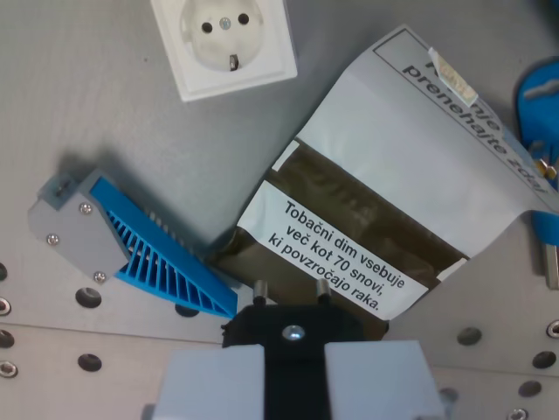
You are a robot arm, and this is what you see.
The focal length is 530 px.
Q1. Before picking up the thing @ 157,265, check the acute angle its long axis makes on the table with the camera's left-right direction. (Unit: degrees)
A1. 48

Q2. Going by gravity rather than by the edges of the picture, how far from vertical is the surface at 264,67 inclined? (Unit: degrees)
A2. 87

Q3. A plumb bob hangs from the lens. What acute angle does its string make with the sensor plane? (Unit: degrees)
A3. 64

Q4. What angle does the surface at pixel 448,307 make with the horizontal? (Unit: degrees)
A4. 0

